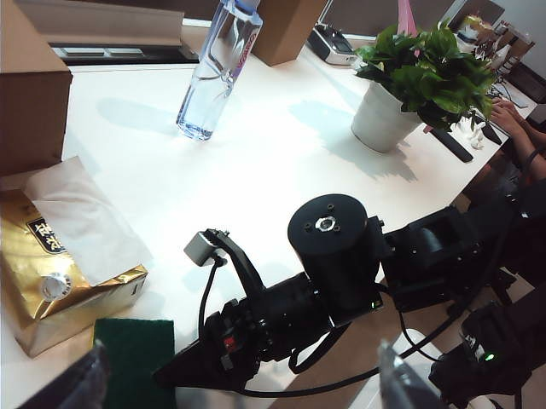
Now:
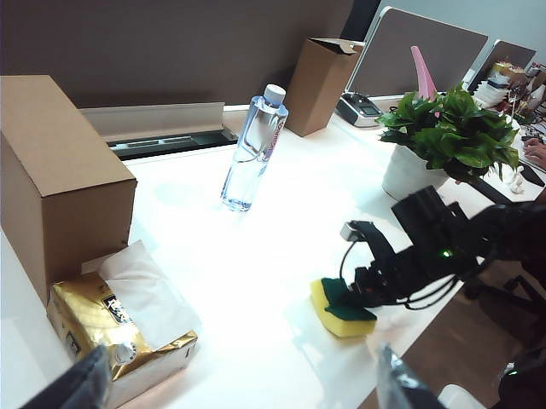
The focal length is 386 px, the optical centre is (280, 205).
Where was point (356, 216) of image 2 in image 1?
[323, 157]
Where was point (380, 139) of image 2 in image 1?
[357, 74]
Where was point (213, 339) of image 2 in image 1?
[165, 276]
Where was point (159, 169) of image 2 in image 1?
[104, 81]
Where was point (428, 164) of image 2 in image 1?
[403, 106]
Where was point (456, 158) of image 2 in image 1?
[433, 101]
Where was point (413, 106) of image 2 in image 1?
[394, 41]
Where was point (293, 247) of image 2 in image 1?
[257, 183]
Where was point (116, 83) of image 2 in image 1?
out of view
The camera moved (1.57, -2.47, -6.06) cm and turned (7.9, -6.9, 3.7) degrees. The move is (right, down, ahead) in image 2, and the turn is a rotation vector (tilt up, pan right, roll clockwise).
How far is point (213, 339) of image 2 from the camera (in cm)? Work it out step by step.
Same point in image 1: (165, 276)
Lens distortion: small
Corrected for the turn = (165, 276) rotated by (-7.9, 6.9, -3.7) degrees = (217, 336)
Parallax in x = 217 − 213 = 4 px, too small to triangulate
Estimated depth ≈ 48.9 cm
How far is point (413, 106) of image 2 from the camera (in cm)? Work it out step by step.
Same point in image 1: (394, 41)
Lens distortion: small
Corrected for the turn = (394, 41) rotated by (-7.9, 6.9, -3.7) degrees = (430, 87)
Parallax in y = 87 − 106 = -19 px
Pixels from centre = 87 − 205 = -118 px
Depth = (focal length × move down − pixels from centre × move ahead) ÷ parallax = (386 × (-2.47) − (-118) × (-6.06)) ÷ (-19) = (-953.42 − 715.08) ÷ (-19) = -1668.5 ÷ (-19) = 87.8 cm
